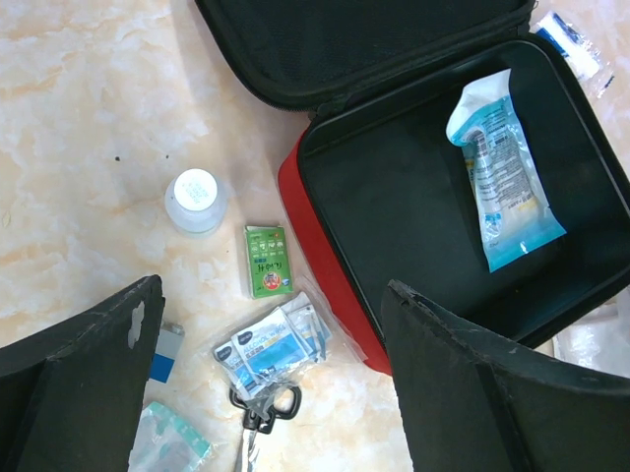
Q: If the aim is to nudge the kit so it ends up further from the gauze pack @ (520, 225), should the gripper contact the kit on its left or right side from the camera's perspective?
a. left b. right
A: b
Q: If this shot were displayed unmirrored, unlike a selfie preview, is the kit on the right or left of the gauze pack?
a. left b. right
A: a
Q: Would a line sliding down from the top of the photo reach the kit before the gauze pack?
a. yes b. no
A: a
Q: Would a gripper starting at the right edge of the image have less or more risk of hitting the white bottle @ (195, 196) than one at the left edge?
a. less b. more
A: a
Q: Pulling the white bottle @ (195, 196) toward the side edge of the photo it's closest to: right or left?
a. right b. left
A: b
